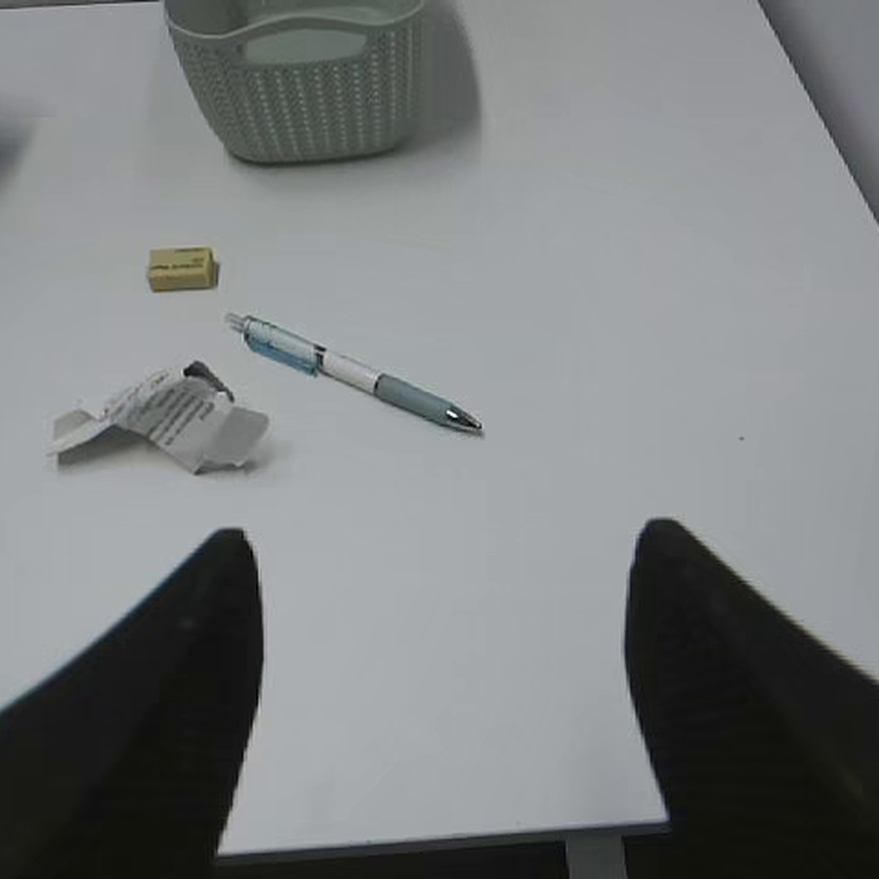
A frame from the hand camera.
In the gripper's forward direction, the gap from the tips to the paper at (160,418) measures 26.1 centimeters.
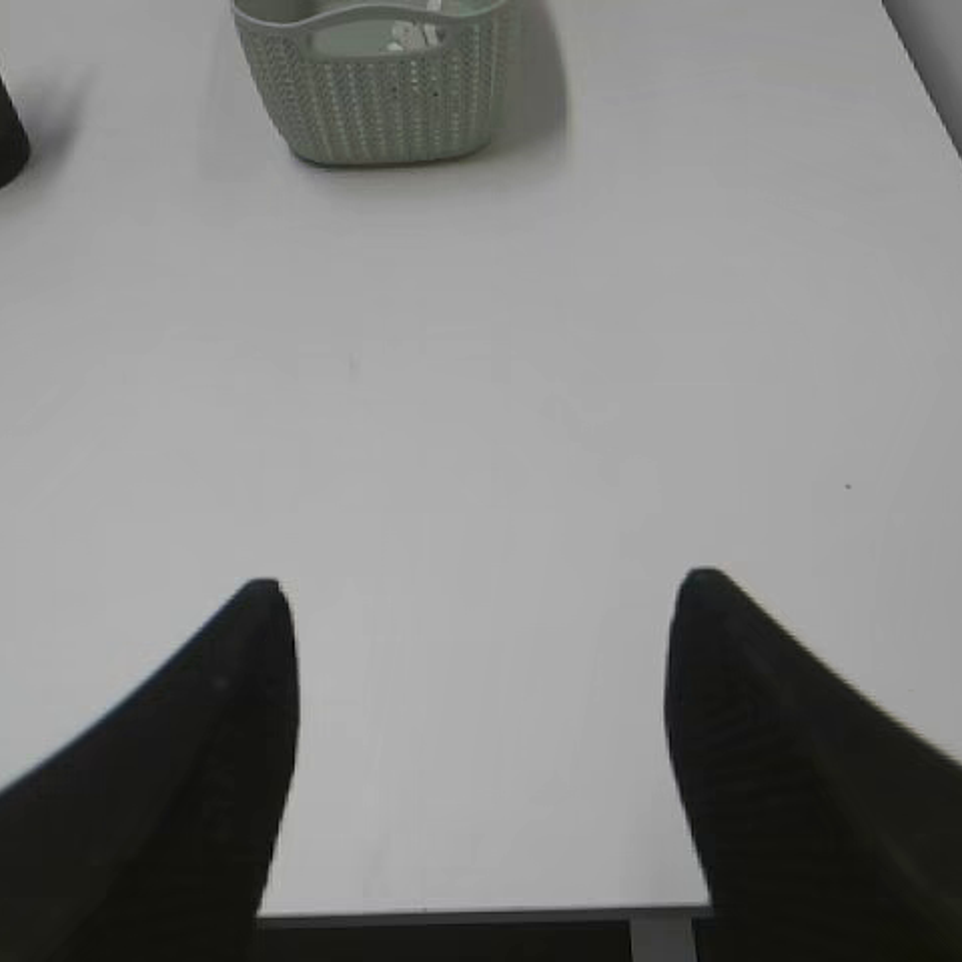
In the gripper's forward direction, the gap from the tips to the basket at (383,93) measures 42.4 centimeters.
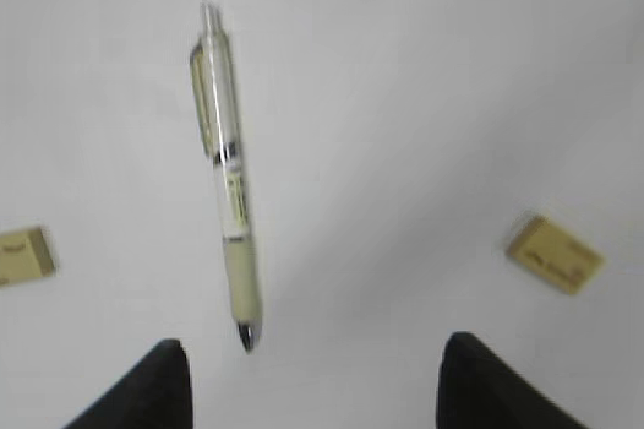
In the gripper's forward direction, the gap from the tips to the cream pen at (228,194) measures 13.2 centimeters.
